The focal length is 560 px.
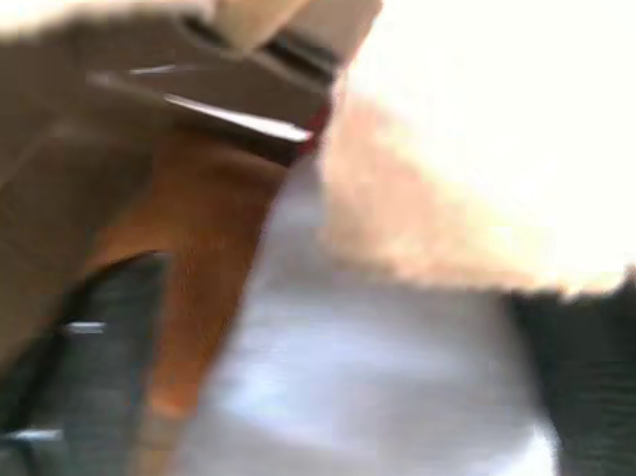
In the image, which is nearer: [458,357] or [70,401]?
[70,401]

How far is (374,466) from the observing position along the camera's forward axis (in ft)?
0.29

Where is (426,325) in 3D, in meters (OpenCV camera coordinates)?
(0.017, 0.014, 0.089)

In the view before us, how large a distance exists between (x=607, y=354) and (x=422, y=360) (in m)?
0.03

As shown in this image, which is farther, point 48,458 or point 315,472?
point 315,472

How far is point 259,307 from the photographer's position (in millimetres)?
97

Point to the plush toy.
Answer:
(427,205)

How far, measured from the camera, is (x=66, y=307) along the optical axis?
7.5cm

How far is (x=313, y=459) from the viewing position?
90 mm

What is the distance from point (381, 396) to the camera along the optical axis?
9.0 centimetres

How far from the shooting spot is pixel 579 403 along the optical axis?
0.07 m

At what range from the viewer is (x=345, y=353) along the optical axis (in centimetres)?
9.2

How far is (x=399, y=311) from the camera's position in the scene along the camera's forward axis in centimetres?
9.0

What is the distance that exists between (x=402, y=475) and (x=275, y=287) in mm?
36

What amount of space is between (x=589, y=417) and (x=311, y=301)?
0.140 ft

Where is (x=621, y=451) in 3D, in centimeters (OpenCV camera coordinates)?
(3.5, 2.5, 6.8)

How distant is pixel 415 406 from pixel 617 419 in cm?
2.9

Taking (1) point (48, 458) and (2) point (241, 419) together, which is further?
(2) point (241, 419)
